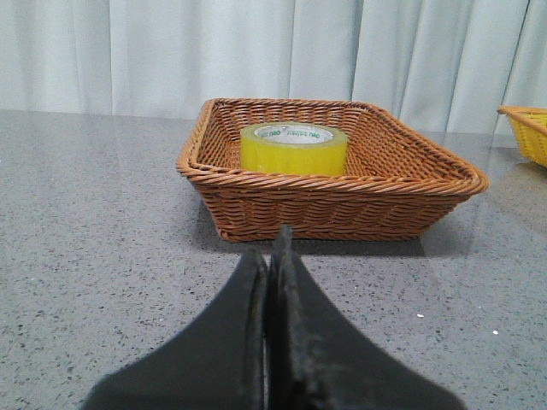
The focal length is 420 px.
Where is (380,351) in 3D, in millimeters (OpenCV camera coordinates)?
(18, 28, 71)

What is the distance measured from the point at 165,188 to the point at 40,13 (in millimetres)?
470

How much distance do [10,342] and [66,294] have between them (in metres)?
0.046

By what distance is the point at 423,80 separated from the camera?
77.2cm

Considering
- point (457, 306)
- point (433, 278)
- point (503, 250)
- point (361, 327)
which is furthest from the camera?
point (503, 250)

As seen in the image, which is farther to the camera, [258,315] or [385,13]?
[385,13]

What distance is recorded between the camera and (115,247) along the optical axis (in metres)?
0.326

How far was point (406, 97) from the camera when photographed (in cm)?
77.8

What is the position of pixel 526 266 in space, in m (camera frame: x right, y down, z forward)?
(0.199, 0.064, 0.334)

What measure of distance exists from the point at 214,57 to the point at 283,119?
21.8 centimetres

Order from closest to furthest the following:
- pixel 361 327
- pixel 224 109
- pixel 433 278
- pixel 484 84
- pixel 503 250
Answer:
pixel 361 327 → pixel 433 278 → pixel 503 250 → pixel 224 109 → pixel 484 84

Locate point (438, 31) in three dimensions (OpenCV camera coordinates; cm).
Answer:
(28.7, -27.2, 74.1)

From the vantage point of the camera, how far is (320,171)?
392 mm

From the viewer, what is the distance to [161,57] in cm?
73.0

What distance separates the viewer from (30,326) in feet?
0.781

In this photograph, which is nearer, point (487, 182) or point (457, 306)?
point (457, 306)

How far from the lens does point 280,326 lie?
0.292 ft

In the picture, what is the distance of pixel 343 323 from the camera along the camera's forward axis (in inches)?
3.16

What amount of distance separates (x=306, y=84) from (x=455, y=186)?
0.492 m

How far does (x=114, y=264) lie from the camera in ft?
0.994

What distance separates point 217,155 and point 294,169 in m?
0.114

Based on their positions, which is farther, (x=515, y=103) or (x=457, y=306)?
(x=515, y=103)

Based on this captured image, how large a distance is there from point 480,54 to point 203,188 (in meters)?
0.659
